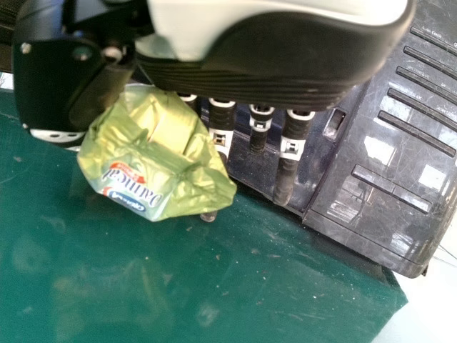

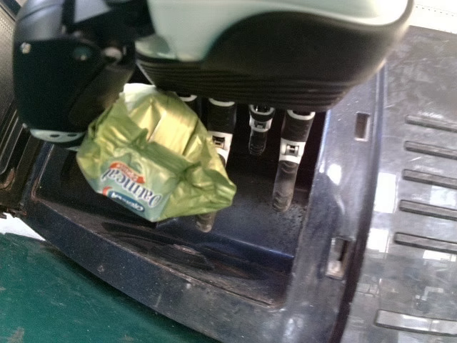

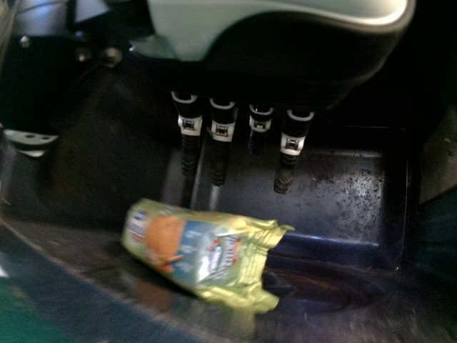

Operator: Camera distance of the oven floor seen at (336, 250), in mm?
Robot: 311 mm or so.
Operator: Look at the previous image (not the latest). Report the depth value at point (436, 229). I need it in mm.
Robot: Its depth is about 117 mm.
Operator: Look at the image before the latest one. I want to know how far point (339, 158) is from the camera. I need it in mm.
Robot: It's about 172 mm away.
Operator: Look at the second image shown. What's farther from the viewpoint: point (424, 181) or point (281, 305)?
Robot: Looks like point (281, 305).
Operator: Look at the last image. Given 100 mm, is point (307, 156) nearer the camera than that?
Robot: nope
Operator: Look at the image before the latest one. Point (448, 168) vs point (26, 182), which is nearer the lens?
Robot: Should be point (448, 168).
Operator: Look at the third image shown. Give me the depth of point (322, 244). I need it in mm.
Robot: 319 mm.
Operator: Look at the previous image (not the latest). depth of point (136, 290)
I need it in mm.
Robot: That's 183 mm.
